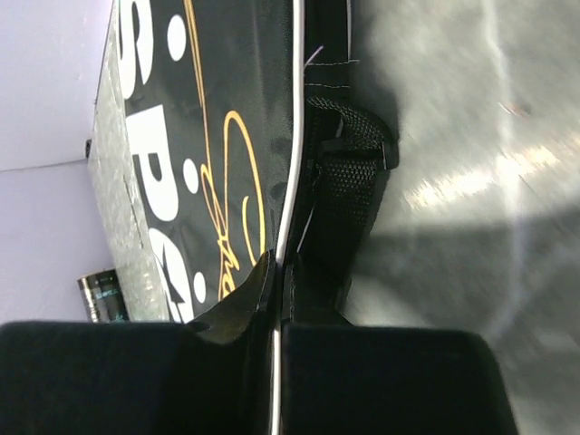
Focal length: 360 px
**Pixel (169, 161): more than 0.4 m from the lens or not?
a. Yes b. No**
b. No

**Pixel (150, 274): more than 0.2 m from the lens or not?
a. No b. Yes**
b. Yes

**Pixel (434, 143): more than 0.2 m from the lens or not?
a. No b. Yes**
a. No

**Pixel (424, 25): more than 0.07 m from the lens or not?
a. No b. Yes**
b. Yes

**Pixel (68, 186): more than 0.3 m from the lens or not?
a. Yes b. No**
a. Yes

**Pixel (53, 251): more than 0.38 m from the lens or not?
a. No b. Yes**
b. Yes

